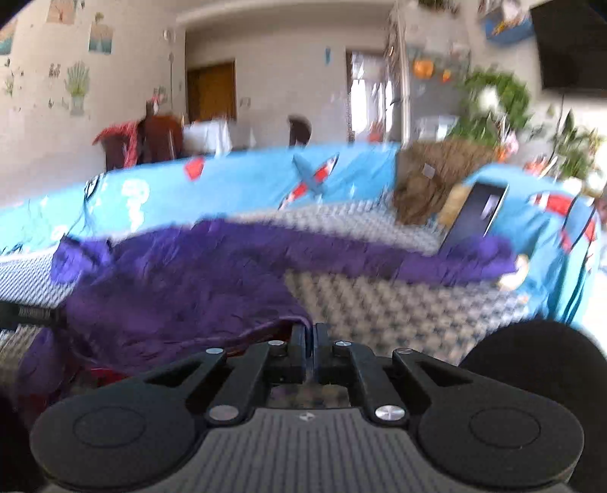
Determine whether the spot at column 279, row 36 is located at a distance greater than 5 ft from the camera. Answer yes or no.

Yes

Camera-to-spot at column 462, row 114 range?

5.9 ft

Tell me if the spot at column 239, row 237 is nearer to the camera than 4 ft. Answer yes or no.

Yes

How far back from the lens is the spot at column 203, row 108?

12.6 ft

How far does the spot at column 466, row 91 lie from the point of view of this shot?

4.0 ft

